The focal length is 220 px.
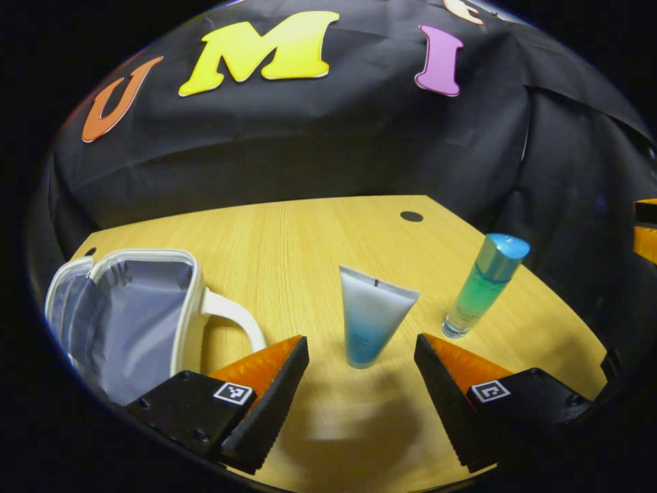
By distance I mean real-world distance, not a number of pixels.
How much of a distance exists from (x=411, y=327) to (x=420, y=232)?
24.0cm

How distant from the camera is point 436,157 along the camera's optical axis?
0.466 meters

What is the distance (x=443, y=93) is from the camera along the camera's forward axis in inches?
13.63

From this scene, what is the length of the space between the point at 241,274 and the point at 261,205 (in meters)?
0.242

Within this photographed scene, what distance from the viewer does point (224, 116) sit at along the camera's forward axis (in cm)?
33.0

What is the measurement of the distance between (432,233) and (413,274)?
153 millimetres

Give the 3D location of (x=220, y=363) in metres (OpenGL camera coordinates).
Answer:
(-0.118, -0.133, -0.173)

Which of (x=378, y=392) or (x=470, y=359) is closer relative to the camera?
(x=470, y=359)

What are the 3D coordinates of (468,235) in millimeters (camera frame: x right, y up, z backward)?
(292, 27, -387)

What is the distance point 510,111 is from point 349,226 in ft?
2.228

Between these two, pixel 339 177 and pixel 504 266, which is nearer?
pixel 504 266

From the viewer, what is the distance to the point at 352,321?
0.448 ft

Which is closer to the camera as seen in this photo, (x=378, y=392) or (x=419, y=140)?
(x=378, y=392)

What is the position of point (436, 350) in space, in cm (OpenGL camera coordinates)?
(6.2, -7.2, -10.3)

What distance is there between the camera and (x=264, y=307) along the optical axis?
245 mm

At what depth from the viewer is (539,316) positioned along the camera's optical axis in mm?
192

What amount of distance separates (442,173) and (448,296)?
1.364 feet

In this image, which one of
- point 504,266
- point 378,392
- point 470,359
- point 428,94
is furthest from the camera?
point 428,94

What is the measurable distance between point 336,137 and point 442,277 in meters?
0.379

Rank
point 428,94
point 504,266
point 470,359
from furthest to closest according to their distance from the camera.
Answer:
1. point 428,94
2. point 504,266
3. point 470,359

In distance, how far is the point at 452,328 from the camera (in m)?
0.191

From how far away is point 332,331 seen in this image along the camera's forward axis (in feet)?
0.713

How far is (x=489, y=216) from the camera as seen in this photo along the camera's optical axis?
602mm
